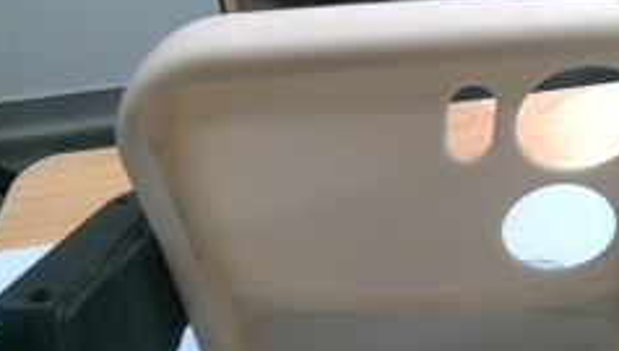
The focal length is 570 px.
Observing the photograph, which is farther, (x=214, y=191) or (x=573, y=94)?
(x=573, y=94)

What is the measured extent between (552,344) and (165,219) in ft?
0.21

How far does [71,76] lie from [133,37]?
185mm

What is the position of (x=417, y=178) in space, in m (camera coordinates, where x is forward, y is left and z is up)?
(0.075, -0.015, 0.000)

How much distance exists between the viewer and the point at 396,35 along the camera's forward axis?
0.06 m

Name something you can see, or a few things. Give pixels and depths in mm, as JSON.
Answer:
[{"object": "cream phone case", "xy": [440, 243], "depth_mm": 80}]

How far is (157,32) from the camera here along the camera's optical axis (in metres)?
1.32

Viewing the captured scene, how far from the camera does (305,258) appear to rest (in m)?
0.08

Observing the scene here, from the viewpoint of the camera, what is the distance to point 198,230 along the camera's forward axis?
80 mm

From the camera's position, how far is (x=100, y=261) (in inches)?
2.89

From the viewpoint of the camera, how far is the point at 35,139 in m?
1.41

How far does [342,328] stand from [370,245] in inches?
0.66

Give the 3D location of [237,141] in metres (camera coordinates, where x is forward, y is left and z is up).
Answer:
(0.073, 0.009, 0.004)

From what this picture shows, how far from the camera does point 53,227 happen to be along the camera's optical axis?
12.70 inches

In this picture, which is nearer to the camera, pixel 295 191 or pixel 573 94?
pixel 295 191

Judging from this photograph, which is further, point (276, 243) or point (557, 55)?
point (276, 243)

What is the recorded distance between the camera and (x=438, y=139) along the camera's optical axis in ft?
0.23

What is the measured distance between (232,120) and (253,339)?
0.04 meters
